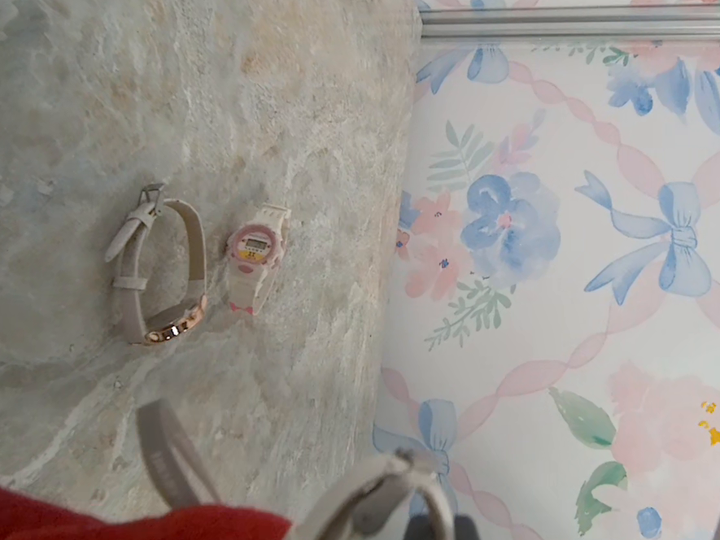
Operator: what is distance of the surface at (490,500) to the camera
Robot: About 669 mm
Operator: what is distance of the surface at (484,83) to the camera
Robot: About 737 mm
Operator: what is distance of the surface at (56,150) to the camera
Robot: About 235 mm
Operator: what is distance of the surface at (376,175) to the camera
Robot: About 607 mm
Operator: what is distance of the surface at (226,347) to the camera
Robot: About 359 mm
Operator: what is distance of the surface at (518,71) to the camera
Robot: About 724 mm
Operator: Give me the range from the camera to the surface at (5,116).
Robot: About 214 mm
